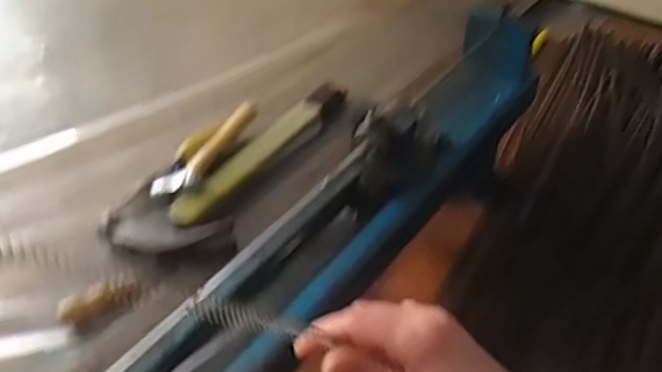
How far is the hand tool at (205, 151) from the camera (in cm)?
72.8
